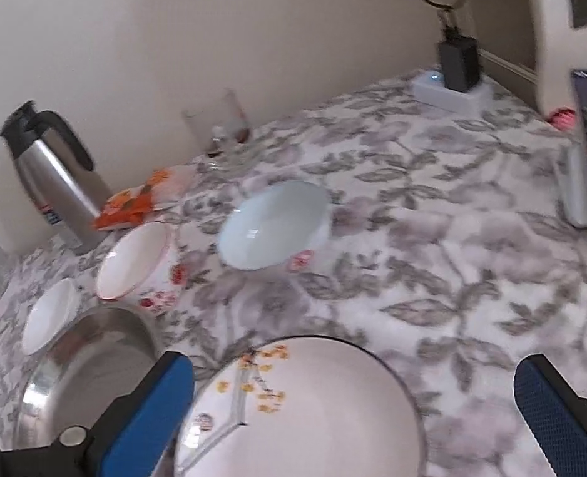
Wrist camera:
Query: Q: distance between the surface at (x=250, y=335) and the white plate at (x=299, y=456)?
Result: ~0.125 m
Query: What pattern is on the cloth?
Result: It has a floral pattern of greyish flowers and leaves on white.
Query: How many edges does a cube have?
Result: 12 edges
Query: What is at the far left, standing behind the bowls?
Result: It is a silver metal jug or flask with a black handle.
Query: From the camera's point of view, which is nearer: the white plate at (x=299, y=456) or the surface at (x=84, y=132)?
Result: the white plate at (x=299, y=456)
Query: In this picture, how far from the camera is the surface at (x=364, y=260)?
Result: ~0.348 m
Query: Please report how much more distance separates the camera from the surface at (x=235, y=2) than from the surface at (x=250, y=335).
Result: ~0.198 m
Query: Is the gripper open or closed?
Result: Open
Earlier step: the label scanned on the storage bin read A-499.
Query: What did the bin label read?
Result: A-499
